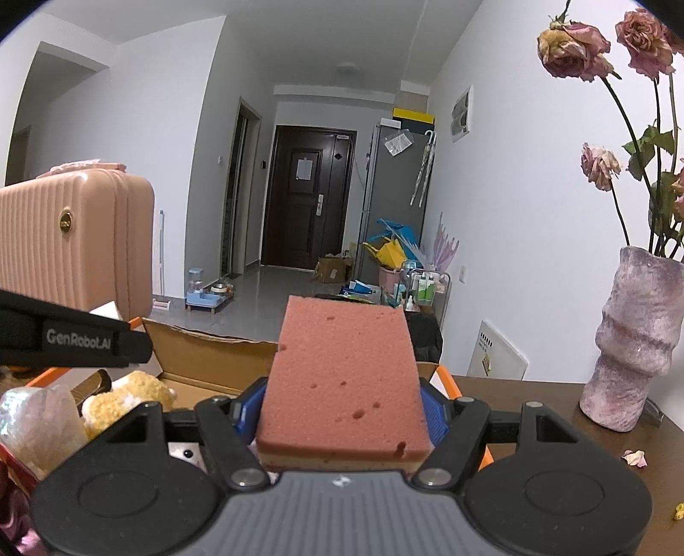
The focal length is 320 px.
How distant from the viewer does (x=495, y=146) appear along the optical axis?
1.258 m

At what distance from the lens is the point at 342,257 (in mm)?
4277

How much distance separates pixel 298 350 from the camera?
140 mm

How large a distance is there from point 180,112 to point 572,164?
2717 millimetres

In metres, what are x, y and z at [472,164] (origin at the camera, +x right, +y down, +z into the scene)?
(0.738, -0.824, 1.580)

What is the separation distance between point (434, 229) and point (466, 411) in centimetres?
242.7

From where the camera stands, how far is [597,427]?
0.995 ft

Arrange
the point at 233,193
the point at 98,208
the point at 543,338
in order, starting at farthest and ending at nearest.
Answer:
the point at 233,193 → the point at 543,338 → the point at 98,208

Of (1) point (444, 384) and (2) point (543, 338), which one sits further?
(2) point (543, 338)

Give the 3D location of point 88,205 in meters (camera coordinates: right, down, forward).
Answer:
(-0.274, -0.111, 0.248)

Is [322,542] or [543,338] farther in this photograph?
[543,338]

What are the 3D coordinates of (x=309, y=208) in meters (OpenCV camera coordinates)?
(-0.484, -1.429, 4.399)

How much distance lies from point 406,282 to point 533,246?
1002 millimetres

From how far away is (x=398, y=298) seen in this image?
7.154 feet

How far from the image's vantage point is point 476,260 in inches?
57.61

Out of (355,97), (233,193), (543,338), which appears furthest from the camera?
(355,97)

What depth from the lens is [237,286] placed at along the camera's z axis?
3.423 m

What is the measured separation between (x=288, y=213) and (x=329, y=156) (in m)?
1.019

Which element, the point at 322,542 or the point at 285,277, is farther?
the point at 285,277

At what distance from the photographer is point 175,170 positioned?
2180 mm

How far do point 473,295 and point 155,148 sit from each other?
8.708 ft

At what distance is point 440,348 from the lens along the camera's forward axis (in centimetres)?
100.4

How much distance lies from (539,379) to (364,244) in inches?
77.95
